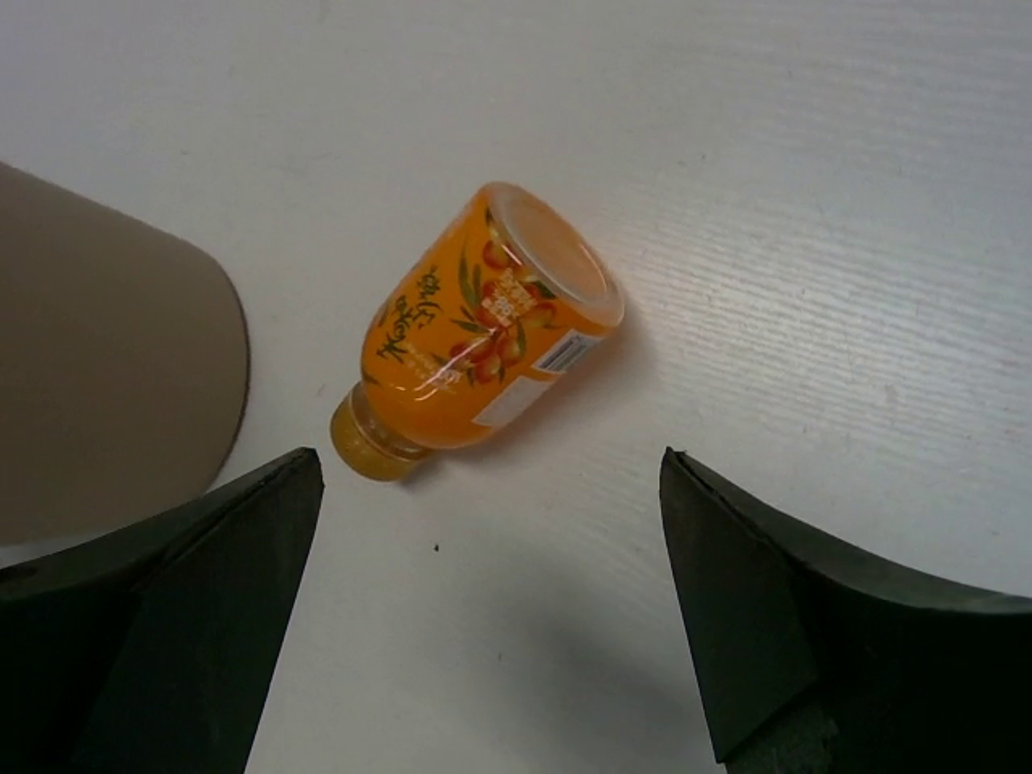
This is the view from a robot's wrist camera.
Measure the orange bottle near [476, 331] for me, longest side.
Roughly 12.3 cm.
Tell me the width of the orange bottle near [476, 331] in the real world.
roughly 6.0 cm
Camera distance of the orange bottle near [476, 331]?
It's about 19.3 cm away.
